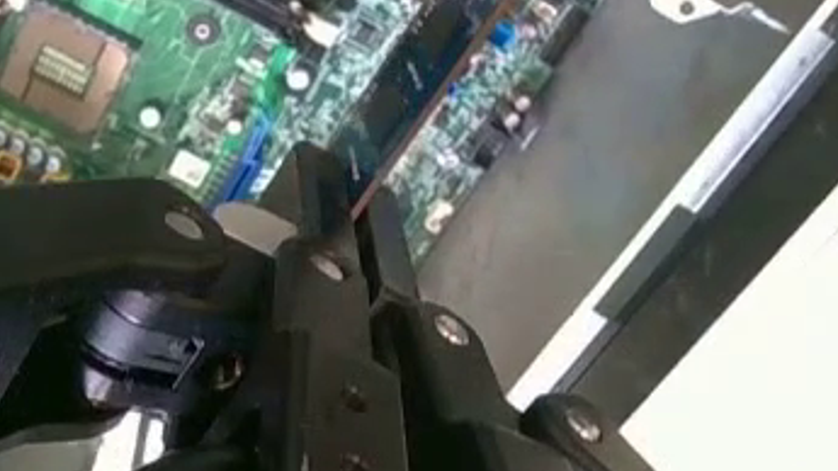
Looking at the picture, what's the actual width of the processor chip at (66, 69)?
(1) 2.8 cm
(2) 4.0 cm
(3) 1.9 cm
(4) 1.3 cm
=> (2)
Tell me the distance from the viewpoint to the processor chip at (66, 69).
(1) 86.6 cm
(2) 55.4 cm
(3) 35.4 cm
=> (3)
